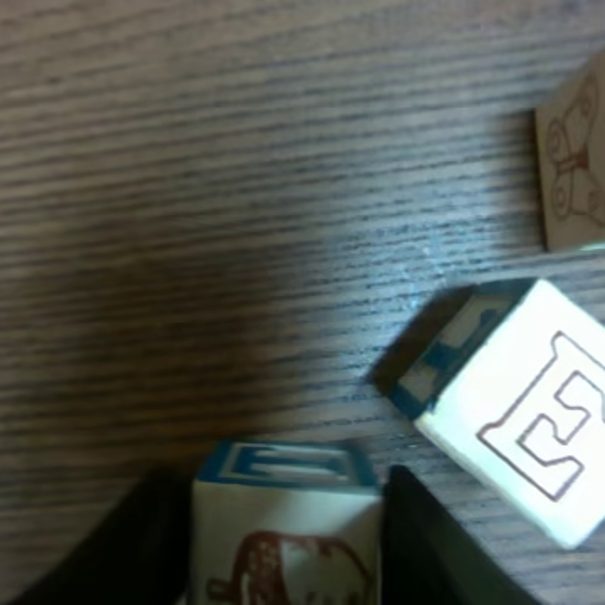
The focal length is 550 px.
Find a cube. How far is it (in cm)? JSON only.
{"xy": [528, 394], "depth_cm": 8.3}
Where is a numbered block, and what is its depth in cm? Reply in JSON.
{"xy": [286, 494], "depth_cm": 8.3}
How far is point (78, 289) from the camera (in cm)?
11.9
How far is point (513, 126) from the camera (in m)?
0.115
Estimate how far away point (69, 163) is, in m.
0.121
